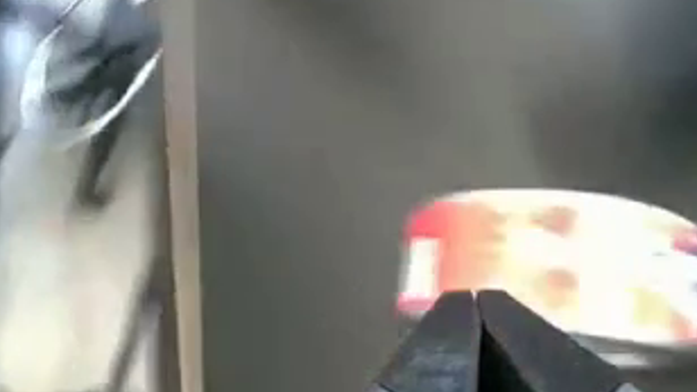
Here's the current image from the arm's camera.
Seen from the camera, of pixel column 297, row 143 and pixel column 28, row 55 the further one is pixel column 28, row 55.
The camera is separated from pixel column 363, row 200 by 323 mm.
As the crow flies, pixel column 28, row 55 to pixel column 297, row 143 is 1882 mm.
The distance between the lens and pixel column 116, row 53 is 1677 mm.
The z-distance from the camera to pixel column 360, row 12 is 365 mm.
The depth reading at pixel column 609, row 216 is 188 mm.
